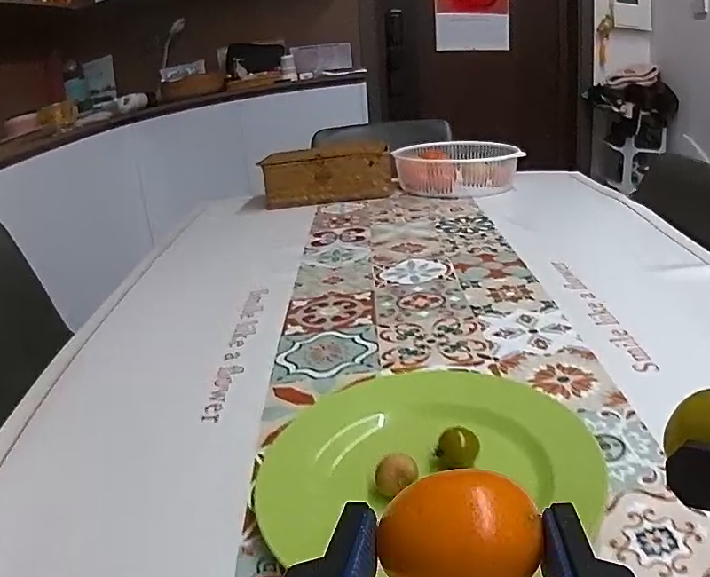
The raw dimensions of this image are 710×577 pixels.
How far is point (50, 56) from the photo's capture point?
1919 millimetres

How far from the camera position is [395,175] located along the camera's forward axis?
110.0 centimetres

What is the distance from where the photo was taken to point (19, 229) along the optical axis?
3.855 ft

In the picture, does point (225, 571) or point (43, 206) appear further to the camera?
point (43, 206)

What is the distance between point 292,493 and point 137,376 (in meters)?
0.274

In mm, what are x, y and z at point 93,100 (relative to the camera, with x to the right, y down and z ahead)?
(-1144, -832, 2071)

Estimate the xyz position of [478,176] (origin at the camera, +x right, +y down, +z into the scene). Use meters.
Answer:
(0.227, -0.217, 1.007)

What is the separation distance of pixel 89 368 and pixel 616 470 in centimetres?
52.7

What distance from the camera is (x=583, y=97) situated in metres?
2.144

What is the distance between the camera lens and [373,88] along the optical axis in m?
2.077

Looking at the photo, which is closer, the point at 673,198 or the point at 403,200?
the point at 673,198

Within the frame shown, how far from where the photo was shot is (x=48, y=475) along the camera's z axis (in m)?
0.388

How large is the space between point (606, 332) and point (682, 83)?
1.896 m

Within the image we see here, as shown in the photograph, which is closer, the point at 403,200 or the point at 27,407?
the point at 27,407

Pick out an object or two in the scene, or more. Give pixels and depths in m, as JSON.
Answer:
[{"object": "long dining table", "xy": [48, 398], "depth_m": 0.508}, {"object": "woven box", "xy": [327, 177], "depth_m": 1.057}, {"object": "patterned runner", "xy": [438, 282], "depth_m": 0.636}, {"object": "green plate", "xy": [536, 438], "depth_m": 0.339}, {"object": "white basket", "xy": [458, 167], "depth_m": 0.991}]

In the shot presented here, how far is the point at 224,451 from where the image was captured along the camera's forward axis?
392mm

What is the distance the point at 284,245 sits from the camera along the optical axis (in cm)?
84.5

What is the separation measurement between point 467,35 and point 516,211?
5.496 feet
